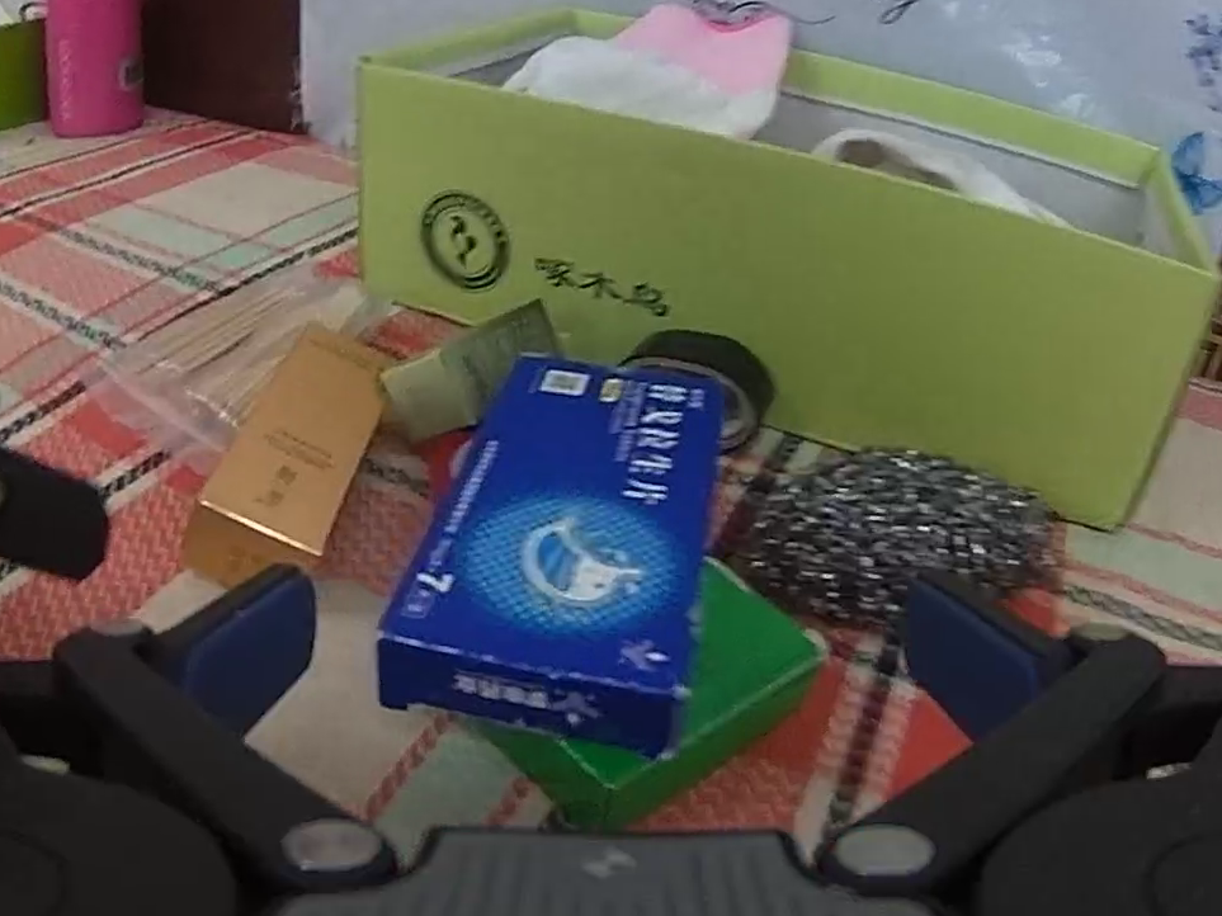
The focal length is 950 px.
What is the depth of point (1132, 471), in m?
0.25
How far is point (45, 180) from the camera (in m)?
0.43
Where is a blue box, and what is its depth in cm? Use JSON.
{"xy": [566, 527], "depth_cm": 18.9}
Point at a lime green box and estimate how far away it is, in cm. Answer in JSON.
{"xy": [769, 273], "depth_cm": 27.3}
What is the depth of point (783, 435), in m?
0.29
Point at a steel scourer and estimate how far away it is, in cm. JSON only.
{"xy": [896, 527], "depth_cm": 21.2}
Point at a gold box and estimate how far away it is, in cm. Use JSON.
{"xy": [293, 470], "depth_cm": 21.8}
